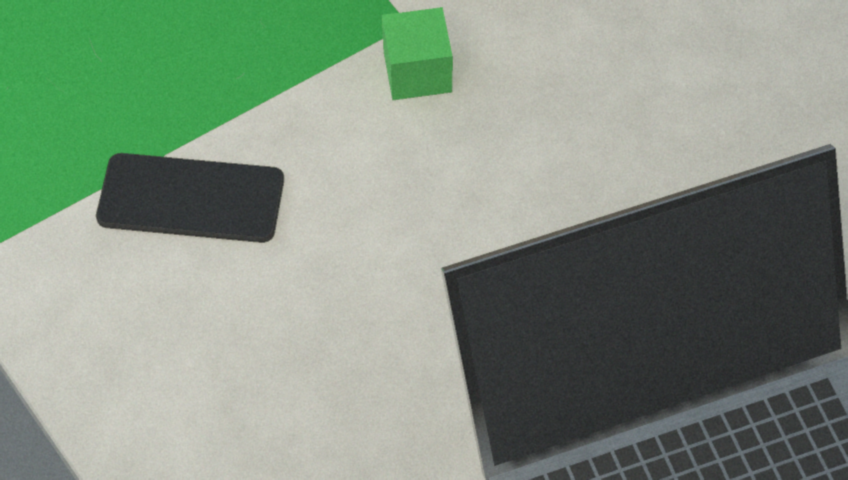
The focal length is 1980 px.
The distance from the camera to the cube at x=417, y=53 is 1.7 metres.
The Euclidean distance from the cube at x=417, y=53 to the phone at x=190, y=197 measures 0.2 metres.
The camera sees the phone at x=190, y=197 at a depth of 1.7 metres.
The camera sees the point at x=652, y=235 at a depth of 1.5 metres.
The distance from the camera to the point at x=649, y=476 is 1.6 metres.
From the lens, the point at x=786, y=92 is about 1.8 metres away.
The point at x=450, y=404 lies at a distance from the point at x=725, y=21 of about 0.5 metres.
